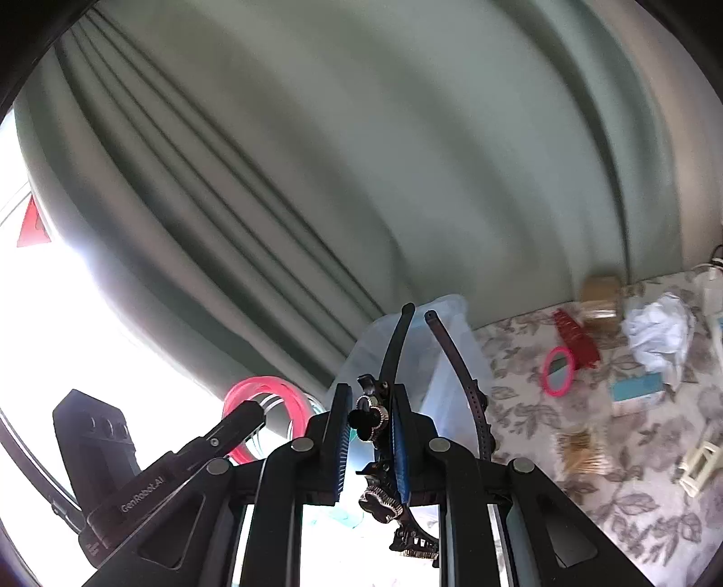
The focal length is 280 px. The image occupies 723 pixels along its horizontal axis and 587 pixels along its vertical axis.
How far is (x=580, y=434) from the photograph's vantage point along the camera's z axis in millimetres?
230

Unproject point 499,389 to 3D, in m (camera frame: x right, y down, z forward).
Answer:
(0.212, 0.116, 0.401)

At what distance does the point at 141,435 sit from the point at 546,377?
649 millimetres

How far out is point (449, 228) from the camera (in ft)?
1.29

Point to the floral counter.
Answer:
[633,492]

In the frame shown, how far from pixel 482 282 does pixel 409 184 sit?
0.679 ft

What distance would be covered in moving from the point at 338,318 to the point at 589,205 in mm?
457

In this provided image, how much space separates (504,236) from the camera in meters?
0.37

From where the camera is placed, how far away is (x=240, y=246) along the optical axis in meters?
0.41

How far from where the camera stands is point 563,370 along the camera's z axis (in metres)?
0.33

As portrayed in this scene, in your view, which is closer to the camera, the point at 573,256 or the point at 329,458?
the point at 329,458

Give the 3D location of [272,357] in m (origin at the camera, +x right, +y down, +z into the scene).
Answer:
(-0.148, 0.064, 0.417)

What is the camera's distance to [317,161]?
0.40m

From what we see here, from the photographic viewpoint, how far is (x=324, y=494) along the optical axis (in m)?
0.07

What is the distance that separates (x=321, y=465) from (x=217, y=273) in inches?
15.57

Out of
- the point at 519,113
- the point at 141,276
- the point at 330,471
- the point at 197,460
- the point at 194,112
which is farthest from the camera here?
the point at 194,112

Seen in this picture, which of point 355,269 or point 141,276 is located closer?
point 141,276

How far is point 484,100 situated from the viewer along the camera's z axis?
0.23 meters

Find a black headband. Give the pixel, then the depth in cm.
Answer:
(393, 356), 13.8 cm
